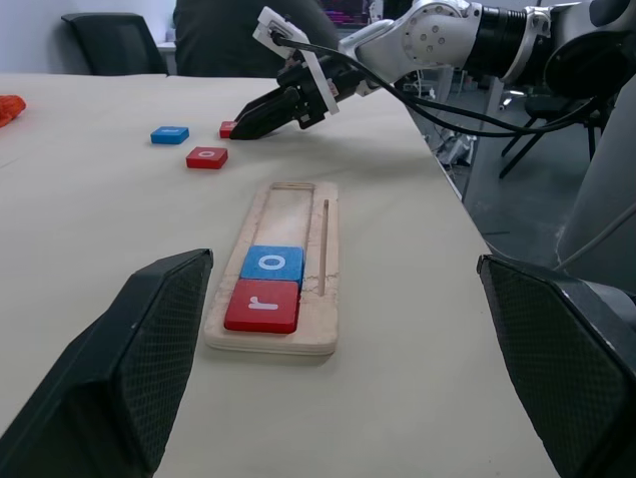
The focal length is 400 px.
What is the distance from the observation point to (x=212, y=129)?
455 millimetres

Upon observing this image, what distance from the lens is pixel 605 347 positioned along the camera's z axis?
0.060 m

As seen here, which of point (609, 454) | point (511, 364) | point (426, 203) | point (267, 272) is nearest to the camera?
point (609, 454)

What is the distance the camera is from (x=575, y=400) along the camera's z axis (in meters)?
0.064

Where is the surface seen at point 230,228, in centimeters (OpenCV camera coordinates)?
(-5.8, -0.7, 26.4)

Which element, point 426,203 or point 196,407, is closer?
point 196,407

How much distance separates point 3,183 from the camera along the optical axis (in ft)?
1.048

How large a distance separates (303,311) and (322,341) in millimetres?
19

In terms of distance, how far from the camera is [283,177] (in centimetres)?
34.2

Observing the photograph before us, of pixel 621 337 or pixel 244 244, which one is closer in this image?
pixel 621 337

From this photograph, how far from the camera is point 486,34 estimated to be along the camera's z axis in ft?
1.083

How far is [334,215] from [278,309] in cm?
10.9

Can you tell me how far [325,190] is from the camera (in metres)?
0.304

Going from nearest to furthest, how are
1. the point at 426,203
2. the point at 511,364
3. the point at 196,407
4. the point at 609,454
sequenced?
the point at 609,454 < the point at 511,364 < the point at 196,407 < the point at 426,203

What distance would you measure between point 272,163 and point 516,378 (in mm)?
313

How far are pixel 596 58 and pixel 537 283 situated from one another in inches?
12.51

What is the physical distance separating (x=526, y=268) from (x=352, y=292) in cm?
13.3

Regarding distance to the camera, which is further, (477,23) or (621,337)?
(477,23)

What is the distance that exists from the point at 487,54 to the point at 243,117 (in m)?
0.231

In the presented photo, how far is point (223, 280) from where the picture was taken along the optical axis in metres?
0.204

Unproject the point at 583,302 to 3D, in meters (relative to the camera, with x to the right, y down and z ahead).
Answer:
(0.047, 0.011, 0.070)

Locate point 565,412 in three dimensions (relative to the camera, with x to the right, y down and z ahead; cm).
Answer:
(4.2, 3.0, 6.7)

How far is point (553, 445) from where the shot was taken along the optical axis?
7.2cm
